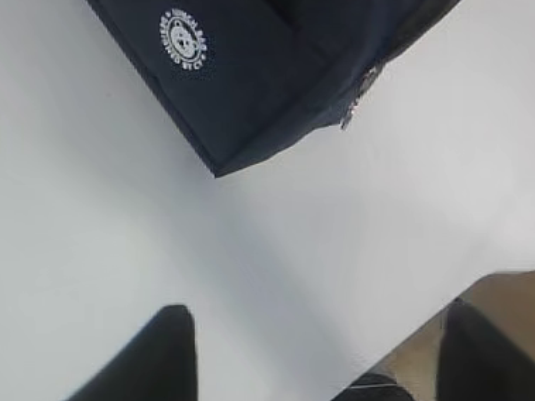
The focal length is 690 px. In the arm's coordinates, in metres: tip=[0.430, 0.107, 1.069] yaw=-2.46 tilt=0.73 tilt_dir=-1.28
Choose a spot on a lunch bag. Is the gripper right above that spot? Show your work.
Lunch bag: at (266, 24)
Where the gripper would land: (141, 379)
Gap right in the picture ≈ 0.040 m
Gap up in the picture ≈ 0.180 m
Picture right, in the arm's axes = (cos(yaw), sin(yaw)) = (cos(-2.46), sin(-2.46)) = (-0.777, -0.630)
Picture up, in the arm's axes = (-sin(yaw), cos(yaw)) = (0.630, -0.777)
Move = gap right × picture right + gap up × picture up = 0.040 × (-0.777, -0.630) + 0.180 × (0.630, -0.777) = (0.082, -0.165) m
Goal = tip + move = (0.430, 0.107) + (0.082, -0.165) = (0.512, -0.058) m
Distance to move = √(0.082² + (-0.165)²) = 0.184 m
Lined up (within 0.02 m)? 0.184 ≥ 0.02, so no
